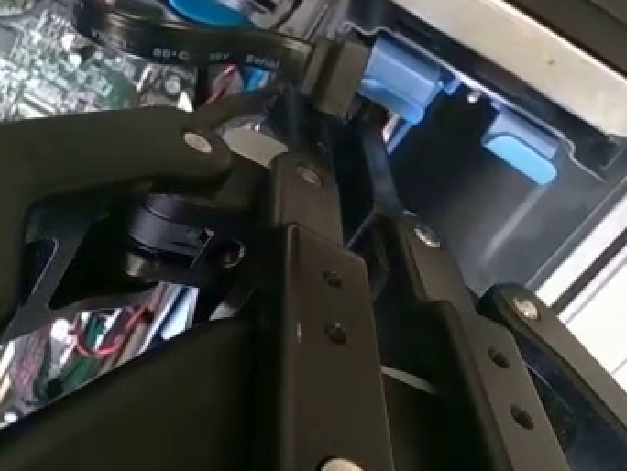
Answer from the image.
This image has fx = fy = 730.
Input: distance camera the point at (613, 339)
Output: About 14.7 inches
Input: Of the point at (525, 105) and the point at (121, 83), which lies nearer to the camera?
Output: The point at (525, 105)
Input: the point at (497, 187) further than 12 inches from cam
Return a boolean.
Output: False
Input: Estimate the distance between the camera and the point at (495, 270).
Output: About 7.7 inches
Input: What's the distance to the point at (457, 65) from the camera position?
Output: About 5.9 inches
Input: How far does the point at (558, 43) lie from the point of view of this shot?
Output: About 5.2 inches
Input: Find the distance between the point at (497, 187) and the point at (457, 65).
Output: About 2.7 inches
